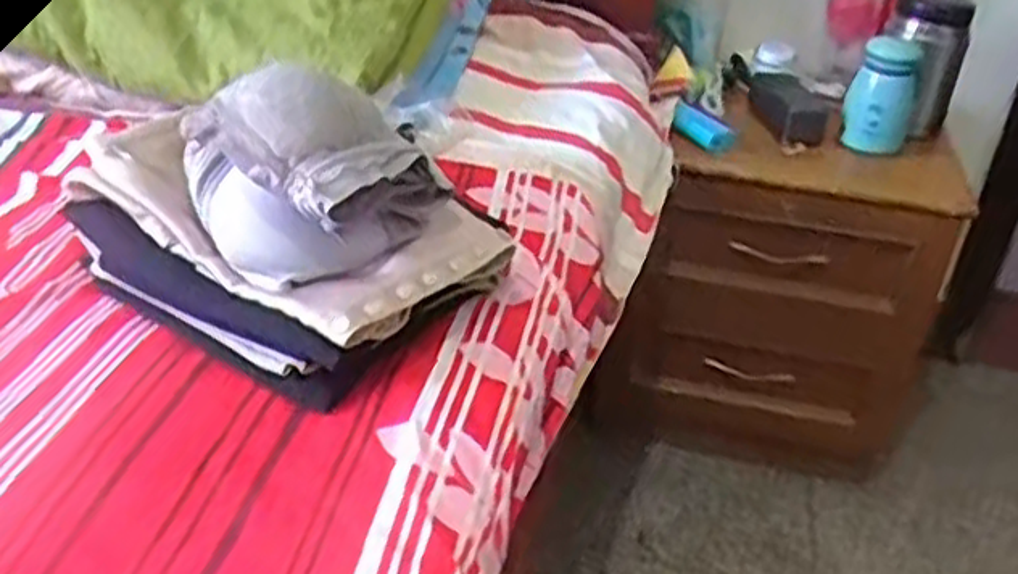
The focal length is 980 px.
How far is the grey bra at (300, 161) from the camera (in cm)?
71.2
